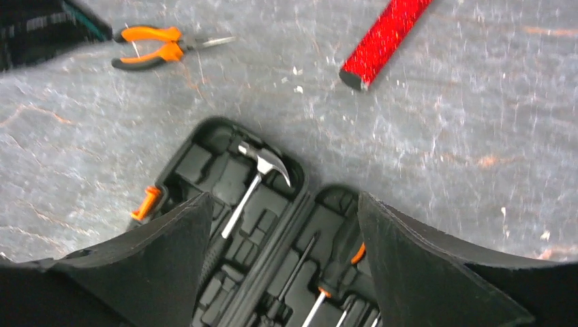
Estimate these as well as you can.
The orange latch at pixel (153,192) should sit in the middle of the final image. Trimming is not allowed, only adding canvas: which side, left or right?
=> Left
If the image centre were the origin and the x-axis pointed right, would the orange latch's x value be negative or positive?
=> Negative
